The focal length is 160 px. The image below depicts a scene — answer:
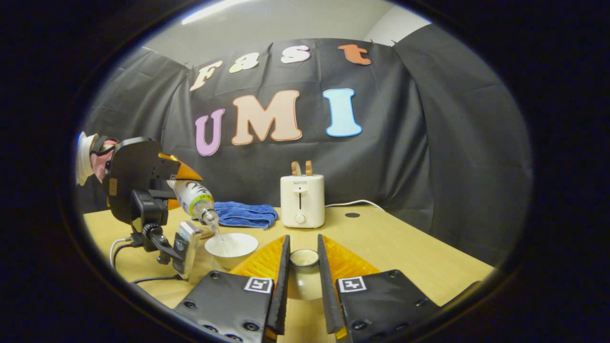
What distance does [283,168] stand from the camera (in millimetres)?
805

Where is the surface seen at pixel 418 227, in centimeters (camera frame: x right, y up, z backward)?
(66.9, -35.4, -68.2)

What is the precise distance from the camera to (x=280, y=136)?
790mm

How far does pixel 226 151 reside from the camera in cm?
83.3

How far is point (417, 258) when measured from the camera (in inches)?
7.93

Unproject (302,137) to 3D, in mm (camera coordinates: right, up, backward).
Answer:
(-19, 227, -786)

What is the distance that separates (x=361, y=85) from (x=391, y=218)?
32.07 inches

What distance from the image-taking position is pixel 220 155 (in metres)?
0.839

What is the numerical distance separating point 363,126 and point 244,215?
72.4cm

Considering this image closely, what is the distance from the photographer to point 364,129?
0.725 m

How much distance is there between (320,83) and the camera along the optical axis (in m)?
0.753

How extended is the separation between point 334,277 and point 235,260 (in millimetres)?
184

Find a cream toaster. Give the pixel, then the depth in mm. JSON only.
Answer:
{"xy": [302, 199], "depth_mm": 450}

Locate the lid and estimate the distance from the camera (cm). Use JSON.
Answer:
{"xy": [304, 258], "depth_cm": 11.8}

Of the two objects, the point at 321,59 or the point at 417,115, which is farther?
the point at 321,59

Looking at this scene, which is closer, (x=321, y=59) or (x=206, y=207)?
(x=206, y=207)

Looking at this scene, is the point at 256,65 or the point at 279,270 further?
the point at 256,65

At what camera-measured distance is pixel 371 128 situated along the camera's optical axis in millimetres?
709

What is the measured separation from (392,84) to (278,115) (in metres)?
0.731
